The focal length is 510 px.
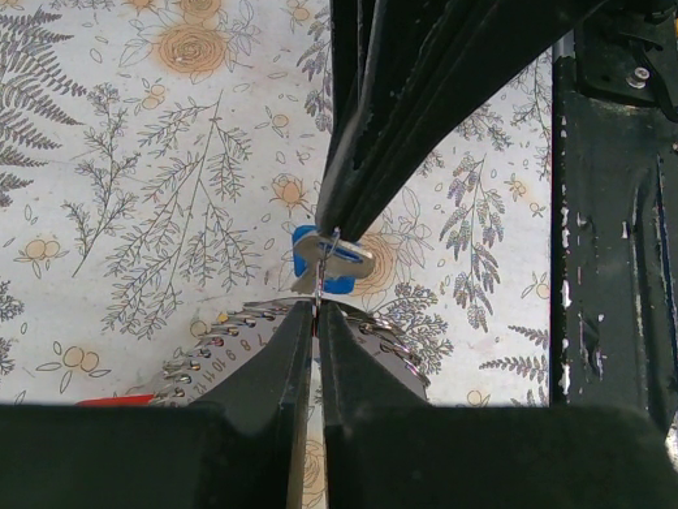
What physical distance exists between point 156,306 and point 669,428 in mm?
261

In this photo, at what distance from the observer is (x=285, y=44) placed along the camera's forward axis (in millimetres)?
321

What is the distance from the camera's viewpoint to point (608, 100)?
33.5 cm

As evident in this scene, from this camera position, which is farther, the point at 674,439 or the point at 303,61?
the point at 303,61

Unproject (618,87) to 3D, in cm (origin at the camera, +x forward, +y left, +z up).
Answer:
(33.2, -18.3, 10.9)

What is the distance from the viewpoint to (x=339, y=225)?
0.131 m

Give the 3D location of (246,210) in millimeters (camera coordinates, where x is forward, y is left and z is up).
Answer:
(273, 50, 24)

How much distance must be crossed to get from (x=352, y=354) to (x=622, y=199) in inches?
10.61

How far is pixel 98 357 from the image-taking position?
9.19 inches

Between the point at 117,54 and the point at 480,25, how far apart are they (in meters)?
0.280

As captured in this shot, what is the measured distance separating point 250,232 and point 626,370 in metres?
0.209

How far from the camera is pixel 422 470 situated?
32 millimetres

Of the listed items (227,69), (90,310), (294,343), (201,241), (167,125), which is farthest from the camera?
(227,69)

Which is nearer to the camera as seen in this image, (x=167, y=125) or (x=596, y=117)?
(x=167, y=125)

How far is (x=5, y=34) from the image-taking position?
0.297 m

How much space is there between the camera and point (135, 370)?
0.234m

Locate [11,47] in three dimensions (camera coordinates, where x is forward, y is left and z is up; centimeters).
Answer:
(29.3, 19.7, 12.4)

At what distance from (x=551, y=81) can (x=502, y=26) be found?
28.6 centimetres

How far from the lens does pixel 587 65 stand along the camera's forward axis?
1.102 feet

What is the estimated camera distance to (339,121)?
0.136 meters

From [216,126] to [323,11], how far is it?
118mm

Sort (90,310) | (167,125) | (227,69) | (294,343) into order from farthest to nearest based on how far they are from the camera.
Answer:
(227,69) > (167,125) > (90,310) > (294,343)

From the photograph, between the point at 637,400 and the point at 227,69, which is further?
the point at 227,69
